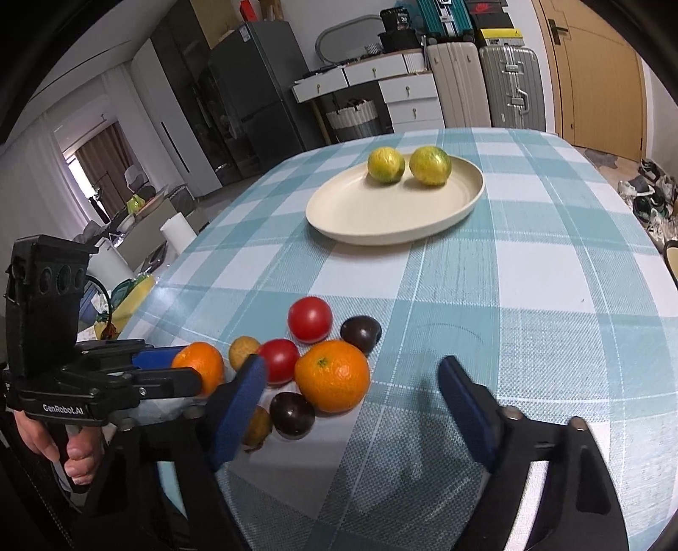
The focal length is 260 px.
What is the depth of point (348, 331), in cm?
16.3
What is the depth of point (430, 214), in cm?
25.3
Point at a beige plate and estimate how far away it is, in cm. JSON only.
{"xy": [354, 209], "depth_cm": 30.3}
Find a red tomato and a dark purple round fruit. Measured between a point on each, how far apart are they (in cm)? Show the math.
Red tomato: at (309, 318), depth ≈ 17.3 cm
Dark purple round fruit: at (293, 414), depth ≈ 13.2 cm
Offset in the image plane ≈ 5.1 cm
Depth offset = 17.3 - 13.2 = 4.1 cm
Straight-line distance = √(offset in the image plane² + depth offset²) = √(5.1² + 4.1²) = 6.5 cm
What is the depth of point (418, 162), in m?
0.265
